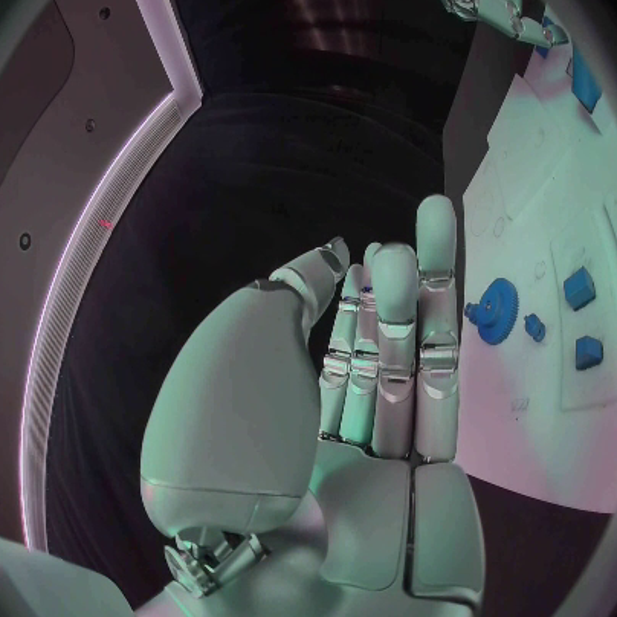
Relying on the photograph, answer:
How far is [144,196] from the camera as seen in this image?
0.92m

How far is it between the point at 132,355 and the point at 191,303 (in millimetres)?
346

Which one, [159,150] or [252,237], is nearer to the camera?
[252,237]

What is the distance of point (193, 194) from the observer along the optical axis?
2.808 feet

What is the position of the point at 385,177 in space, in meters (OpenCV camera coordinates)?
(0.319, -0.431, 0.775)

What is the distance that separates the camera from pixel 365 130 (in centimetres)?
85.2

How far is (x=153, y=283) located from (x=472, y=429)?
1.04 m

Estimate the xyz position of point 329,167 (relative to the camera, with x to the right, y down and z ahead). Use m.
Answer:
(0.089, -0.475, 0.809)

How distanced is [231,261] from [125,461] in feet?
2.67

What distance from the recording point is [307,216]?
2.482ft

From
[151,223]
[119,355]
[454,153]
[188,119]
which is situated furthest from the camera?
[188,119]

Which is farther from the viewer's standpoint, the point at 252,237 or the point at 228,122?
the point at 228,122

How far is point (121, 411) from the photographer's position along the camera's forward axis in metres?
0.62

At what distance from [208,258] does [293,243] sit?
1.104ft

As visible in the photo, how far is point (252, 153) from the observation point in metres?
0.88

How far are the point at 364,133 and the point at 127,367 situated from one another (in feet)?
4.41

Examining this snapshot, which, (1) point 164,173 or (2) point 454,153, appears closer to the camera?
(2) point 454,153

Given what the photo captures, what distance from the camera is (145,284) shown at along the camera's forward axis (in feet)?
2.48

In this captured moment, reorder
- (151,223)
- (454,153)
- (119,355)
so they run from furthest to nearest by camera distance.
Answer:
1. (151,223)
2. (119,355)
3. (454,153)

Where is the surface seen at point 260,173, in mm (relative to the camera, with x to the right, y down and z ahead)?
(-207, -476, 838)

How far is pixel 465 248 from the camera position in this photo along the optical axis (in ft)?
0.93

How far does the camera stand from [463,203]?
0.31 m

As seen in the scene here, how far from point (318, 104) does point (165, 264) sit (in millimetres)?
1002
